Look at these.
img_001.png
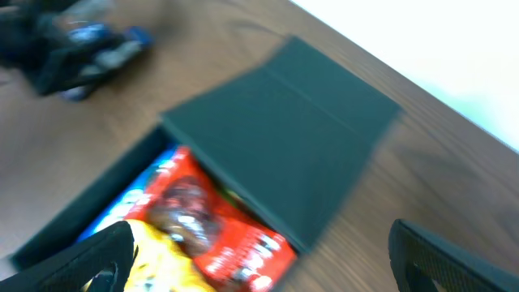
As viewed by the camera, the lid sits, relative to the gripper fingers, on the right.
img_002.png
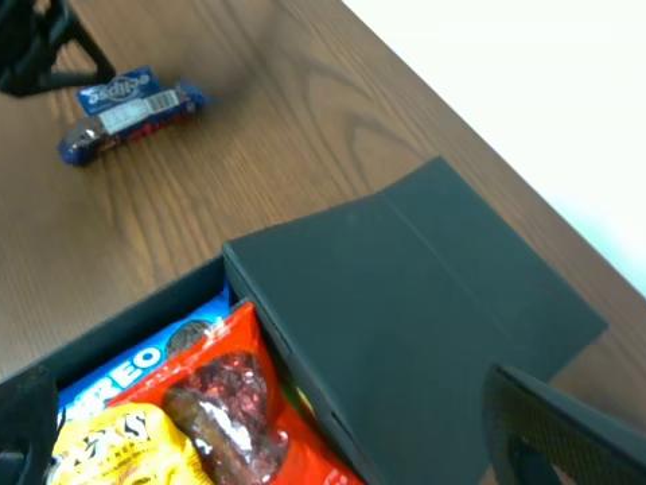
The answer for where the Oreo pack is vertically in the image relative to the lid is down.
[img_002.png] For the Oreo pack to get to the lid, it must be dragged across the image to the right.
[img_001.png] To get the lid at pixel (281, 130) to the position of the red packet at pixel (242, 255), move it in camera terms 44mm left, 121mm down and 74mm back.
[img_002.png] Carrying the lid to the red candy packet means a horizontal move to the left in the frame.
